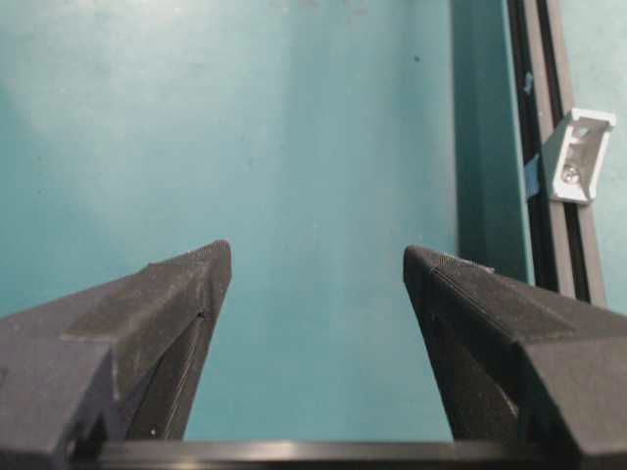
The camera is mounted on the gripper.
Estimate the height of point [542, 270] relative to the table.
Approximately 0.025 m
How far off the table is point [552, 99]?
Approximately 0.034 m
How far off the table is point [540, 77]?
Approximately 0.036 m
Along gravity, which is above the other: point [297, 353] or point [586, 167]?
Point [586, 167]
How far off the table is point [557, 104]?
Approximately 0.034 m
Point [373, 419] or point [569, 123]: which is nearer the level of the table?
Point [373, 419]
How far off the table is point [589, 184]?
Approximately 0.042 m
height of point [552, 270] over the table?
Approximately 0.033 m
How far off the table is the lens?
Approximately 0.245 m
